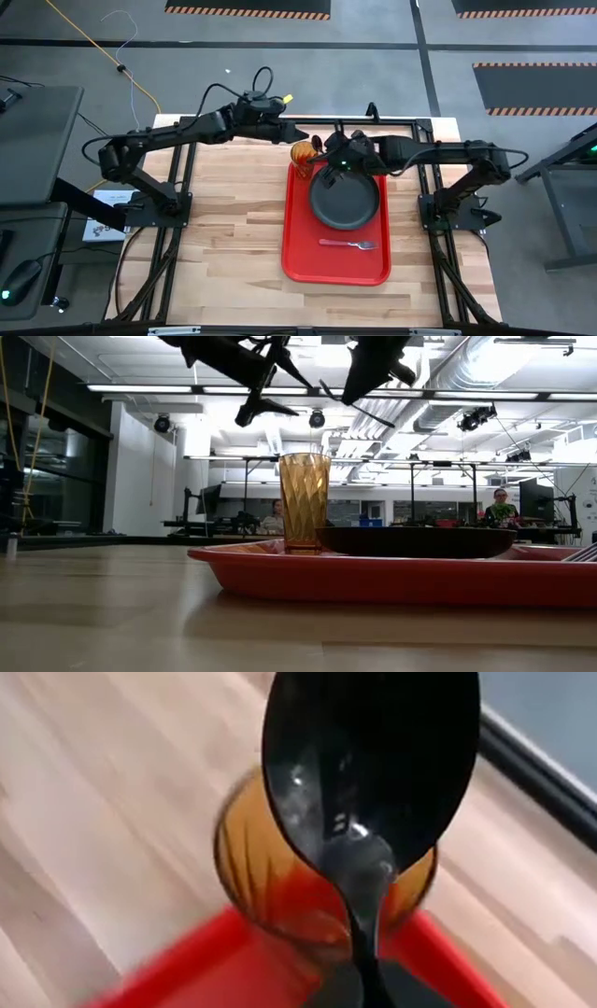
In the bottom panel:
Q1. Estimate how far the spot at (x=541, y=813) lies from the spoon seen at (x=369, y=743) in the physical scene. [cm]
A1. 32.9 centimetres.

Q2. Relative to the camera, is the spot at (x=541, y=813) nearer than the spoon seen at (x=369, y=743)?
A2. No.

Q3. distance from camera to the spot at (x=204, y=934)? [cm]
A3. 34.2 centimetres.

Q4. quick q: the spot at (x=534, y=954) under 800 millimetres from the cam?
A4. Yes.

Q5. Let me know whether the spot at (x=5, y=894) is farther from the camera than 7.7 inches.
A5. Yes.

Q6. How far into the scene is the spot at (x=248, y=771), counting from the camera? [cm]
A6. 43.1 centimetres.

